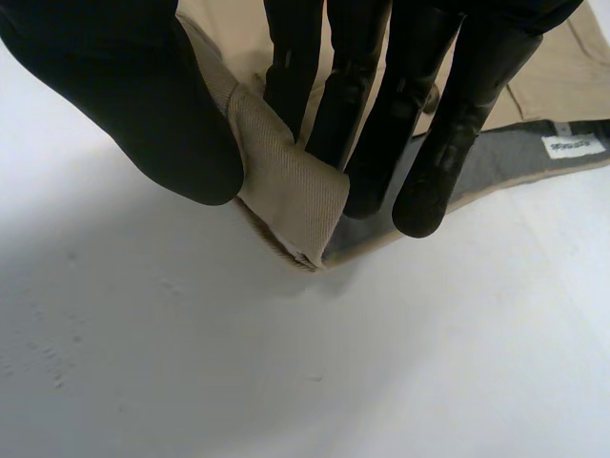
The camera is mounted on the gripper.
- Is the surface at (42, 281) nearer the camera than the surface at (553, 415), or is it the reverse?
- The surface at (42, 281).
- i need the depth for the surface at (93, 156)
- About 152 mm.
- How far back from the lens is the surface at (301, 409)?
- About 151 mm.
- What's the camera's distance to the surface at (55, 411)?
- About 129 mm.
